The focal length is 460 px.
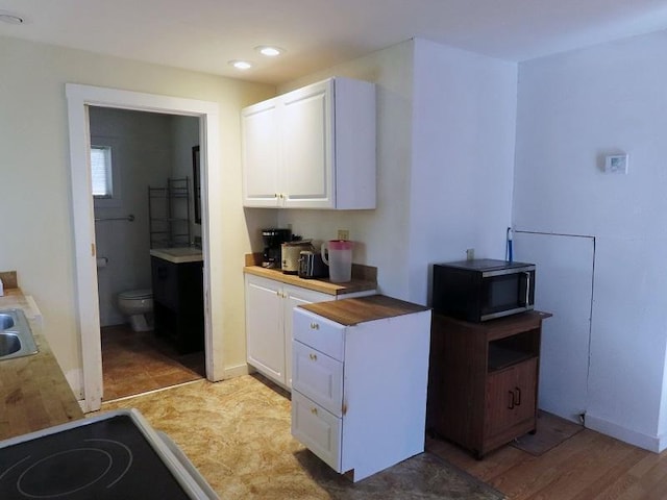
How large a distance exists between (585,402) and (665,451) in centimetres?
44

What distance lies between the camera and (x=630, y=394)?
2631 mm

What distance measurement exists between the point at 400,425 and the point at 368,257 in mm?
1027

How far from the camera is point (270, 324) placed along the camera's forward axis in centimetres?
327

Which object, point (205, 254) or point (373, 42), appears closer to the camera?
point (373, 42)

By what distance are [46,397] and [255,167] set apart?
2326 millimetres

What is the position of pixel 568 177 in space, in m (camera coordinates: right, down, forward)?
(1.47, -0.45, 2.87)

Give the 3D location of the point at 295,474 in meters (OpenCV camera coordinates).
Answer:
(-0.19, 1.13, 2.31)

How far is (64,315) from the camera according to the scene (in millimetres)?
2857

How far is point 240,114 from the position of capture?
3422 mm

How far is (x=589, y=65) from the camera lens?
8.92ft

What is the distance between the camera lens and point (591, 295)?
280cm

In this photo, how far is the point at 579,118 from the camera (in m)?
2.79

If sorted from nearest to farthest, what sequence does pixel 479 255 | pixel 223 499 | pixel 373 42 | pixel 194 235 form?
pixel 223 499 → pixel 373 42 → pixel 479 255 → pixel 194 235

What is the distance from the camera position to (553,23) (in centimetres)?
232

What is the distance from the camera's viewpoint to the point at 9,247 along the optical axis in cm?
266

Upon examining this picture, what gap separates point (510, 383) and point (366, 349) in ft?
2.97

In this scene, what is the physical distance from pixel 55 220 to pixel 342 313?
185 cm

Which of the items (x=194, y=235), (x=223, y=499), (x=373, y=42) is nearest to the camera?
(x=223, y=499)

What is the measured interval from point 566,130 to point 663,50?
61 cm

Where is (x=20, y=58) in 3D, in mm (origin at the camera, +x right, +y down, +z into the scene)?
(-1779, -1086, 2604)

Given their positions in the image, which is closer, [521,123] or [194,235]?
[521,123]

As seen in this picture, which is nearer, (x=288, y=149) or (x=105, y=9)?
(x=105, y=9)
